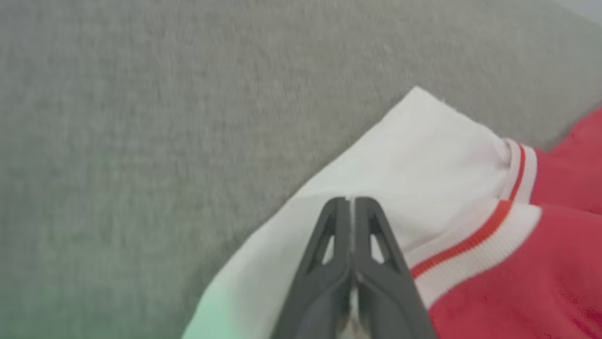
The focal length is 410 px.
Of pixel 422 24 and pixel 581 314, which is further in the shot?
pixel 422 24

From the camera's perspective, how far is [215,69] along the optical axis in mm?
140

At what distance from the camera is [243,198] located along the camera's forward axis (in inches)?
4.83

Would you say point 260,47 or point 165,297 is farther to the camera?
point 260,47

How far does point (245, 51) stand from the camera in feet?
0.487

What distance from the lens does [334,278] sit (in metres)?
0.078

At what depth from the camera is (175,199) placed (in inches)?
4.57

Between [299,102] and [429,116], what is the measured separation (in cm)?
5.4

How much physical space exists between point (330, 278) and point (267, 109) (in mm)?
76

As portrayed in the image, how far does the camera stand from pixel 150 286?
0.105m

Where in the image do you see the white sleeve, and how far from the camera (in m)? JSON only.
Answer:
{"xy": [428, 146], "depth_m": 0.152}

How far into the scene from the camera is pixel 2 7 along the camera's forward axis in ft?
0.408

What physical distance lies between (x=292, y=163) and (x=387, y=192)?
0.033 m

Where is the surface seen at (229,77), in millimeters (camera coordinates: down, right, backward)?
(-31, -24, -140)

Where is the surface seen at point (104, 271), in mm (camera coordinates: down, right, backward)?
(24, -45, -104)

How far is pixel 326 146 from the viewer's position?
0.141 meters

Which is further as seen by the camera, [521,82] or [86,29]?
[521,82]
